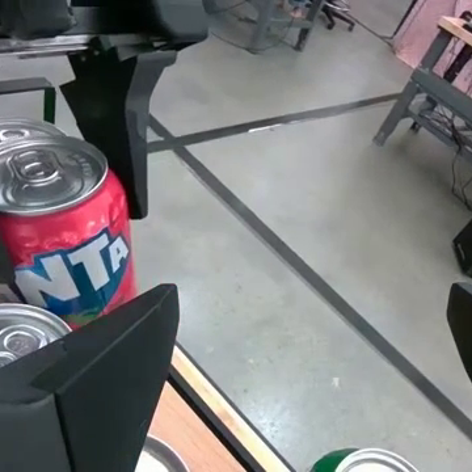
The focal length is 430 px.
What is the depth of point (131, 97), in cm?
18.8
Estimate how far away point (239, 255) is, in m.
1.646
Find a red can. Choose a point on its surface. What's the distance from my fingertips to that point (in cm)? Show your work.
Where the fingertips would meet: pixel (325, 306), depth ≈ 10.9 cm
Red can: pixel (45, 181), depth ≈ 16.7 cm
Forward = object depth − fingertip depth = 16.7 − 10.9 = 5.8 cm
Right of the fingertips ≈ -10.4 cm
Down from the fingertips ≈ -3.9 cm
Distance = √(forward² + right² + down²) = √(5.8² + (-10.4)² + (-3.9)²) = 12.5 cm
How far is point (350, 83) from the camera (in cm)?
338.7
